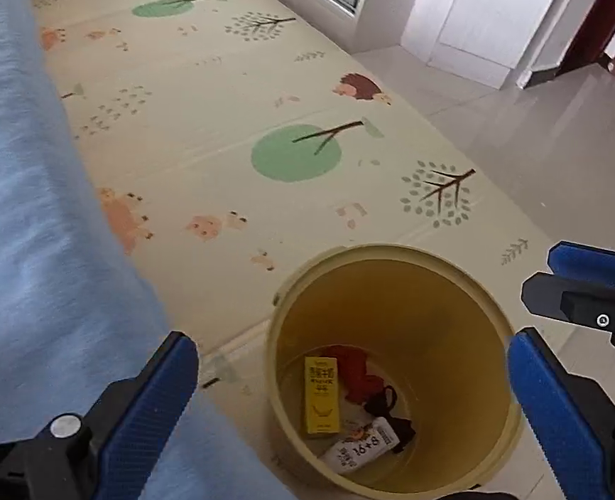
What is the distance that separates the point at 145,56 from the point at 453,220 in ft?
2.919

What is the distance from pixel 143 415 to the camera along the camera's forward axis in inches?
3.33

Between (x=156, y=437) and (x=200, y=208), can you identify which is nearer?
(x=156, y=437)

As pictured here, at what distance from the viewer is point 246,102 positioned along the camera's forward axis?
1003 millimetres

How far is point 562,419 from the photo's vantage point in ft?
0.251

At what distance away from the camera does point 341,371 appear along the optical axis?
2.153 feet

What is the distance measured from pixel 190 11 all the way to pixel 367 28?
1.861 ft

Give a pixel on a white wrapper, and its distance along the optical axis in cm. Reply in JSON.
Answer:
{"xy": [362, 452], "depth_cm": 56.7}

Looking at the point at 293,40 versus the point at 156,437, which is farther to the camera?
the point at 293,40

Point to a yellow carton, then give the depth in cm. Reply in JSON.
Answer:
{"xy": [321, 395], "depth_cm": 61.2}

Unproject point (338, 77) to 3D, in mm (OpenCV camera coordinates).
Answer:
(79, -473, 1137)

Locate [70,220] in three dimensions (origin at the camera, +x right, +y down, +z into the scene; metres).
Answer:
(-0.100, -0.010, 0.164)

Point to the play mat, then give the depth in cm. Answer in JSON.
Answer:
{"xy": [238, 79], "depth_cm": 104.8}

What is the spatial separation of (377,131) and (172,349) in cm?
100.4

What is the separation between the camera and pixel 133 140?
86.4 cm

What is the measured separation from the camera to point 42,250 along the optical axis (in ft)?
0.485

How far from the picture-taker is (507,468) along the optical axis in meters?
0.630

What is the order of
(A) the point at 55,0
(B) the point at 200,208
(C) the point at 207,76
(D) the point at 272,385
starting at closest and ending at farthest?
(D) the point at 272,385 < (B) the point at 200,208 < (C) the point at 207,76 < (A) the point at 55,0

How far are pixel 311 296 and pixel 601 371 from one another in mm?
740

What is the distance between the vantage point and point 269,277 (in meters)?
0.754
